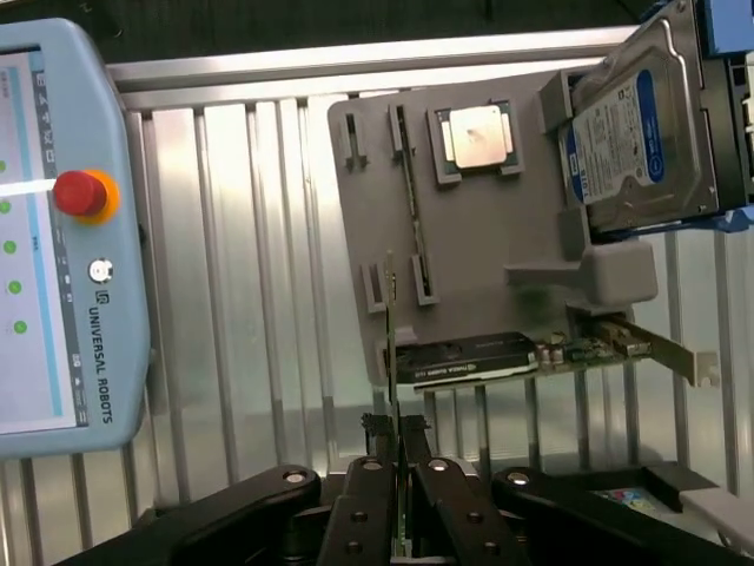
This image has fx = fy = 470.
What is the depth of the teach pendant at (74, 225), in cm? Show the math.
True span ≈ 29.3 cm
Opposite edges: (74, 24), (74, 452)
Span in pixels = 452 − 24 = 428 px
Depth = focal length × true span / span in pixels = 470 × 29.3 / 428 = 32.2 cm
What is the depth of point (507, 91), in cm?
34.9
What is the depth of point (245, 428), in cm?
35.9
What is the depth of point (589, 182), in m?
0.306
